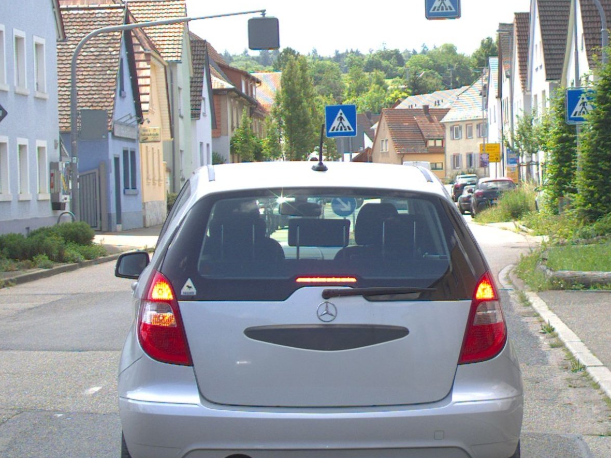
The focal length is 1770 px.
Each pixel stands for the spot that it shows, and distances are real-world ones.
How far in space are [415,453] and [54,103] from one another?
37505 mm

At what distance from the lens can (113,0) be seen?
2443 inches

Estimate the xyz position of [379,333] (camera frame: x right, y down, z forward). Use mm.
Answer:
(305, 427, 7316)

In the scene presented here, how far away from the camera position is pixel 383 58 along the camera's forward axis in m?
41.0

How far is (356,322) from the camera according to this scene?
7350 mm

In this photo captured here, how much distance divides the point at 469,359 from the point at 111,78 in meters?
46.7

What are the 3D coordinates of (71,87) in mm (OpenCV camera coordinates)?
(-6016, -3628, 45915)

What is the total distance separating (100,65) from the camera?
2111 inches

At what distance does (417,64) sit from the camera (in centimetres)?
4104

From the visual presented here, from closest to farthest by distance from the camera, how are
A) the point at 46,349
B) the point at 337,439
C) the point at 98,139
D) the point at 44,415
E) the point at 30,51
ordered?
the point at 337,439
the point at 44,415
the point at 46,349
the point at 30,51
the point at 98,139

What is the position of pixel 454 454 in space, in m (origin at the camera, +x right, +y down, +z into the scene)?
(0.61, 0.92, 7.29)

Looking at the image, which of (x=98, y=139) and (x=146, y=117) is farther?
(x=146, y=117)

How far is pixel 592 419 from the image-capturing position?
1129 cm

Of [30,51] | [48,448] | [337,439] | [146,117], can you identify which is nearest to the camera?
[337,439]

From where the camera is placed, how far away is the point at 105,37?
4620cm

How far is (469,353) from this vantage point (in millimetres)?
7407

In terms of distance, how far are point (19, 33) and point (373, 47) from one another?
810 centimetres

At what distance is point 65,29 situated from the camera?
148ft

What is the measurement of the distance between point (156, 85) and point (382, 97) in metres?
19.4

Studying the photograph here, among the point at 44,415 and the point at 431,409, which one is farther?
the point at 44,415

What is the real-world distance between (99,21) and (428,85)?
16.8 metres

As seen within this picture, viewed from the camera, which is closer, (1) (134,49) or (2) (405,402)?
(2) (405,402)

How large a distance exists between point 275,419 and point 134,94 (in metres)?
48.0
